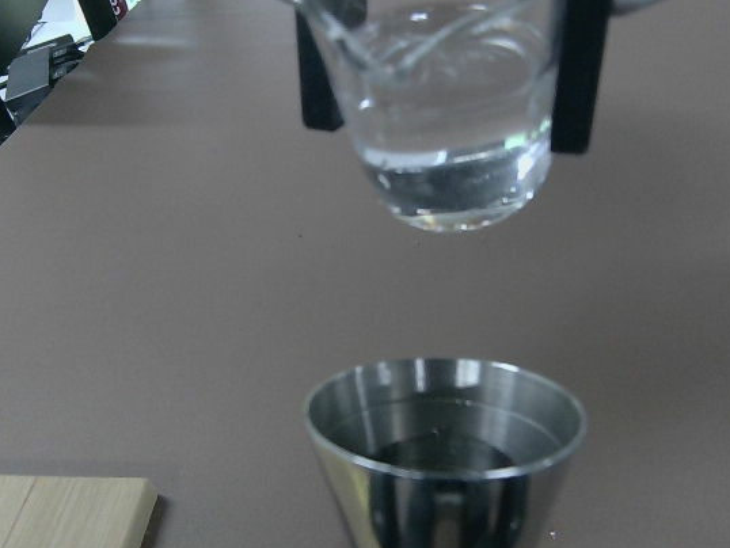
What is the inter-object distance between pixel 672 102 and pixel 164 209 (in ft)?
1.61

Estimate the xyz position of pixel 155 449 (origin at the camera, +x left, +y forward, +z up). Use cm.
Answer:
(12.3, 37.2, -10.3)

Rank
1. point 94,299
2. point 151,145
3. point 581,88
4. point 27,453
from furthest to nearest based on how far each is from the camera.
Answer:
point 151,145, point 94,299, point 27,453, point 581,88

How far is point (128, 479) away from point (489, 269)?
0.897 feet

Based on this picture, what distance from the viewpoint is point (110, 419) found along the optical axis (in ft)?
1.28

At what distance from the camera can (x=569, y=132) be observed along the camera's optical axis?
0.386 feet

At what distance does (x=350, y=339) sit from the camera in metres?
0.42

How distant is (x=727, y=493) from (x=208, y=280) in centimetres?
36.2

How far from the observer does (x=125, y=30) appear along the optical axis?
88.6 centimetres

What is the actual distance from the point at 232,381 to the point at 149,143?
0.34 metres

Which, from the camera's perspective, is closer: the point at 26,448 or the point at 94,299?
the point at 26,448

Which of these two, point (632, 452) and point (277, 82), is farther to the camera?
point (277, 82)

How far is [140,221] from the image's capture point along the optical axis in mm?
545

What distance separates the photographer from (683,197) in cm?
49.9

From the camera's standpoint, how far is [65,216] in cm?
56.1

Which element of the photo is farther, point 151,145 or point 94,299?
point 151,145

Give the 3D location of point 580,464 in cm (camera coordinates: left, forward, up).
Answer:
(-11.7, 33.9, -10.4)

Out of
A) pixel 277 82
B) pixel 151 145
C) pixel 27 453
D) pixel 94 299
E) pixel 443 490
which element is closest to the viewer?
pixel 443 490

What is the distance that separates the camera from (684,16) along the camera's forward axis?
0.75 m

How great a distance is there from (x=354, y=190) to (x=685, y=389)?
12.01 inches

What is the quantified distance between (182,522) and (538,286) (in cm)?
27.3

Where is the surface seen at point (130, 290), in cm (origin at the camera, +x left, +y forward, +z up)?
(17.6, 47.9, -1.3)

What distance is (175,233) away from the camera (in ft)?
1.73
